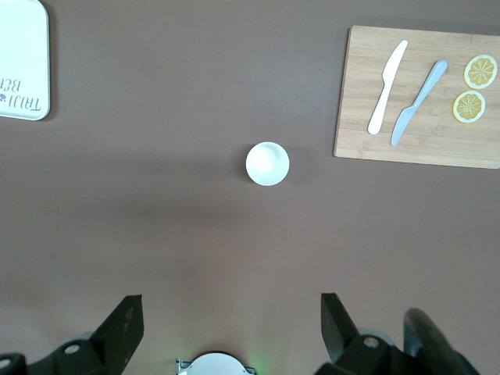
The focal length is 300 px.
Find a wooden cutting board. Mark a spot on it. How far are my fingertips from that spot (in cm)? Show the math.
Where the fingertips would meet: at (231, 298), depth ≈ 16.4 cm
Wooden cutting board: at (434, 138), depth ≈ 58.3 cm
Forward = object depth - fingertip depth = 58.3 - 16.4 = 41.9 cm
Right of the fingertips ≈ 36.7 cm
Down from the fingertips ≈ -15.7 cm
Straight-line distance = √(forward² + right² + down²) = √(41.9² + 36.7² + (-15.7)²) = 57.9 cm
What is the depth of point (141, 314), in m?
0.149
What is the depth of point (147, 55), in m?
0.569
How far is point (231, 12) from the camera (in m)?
0.552
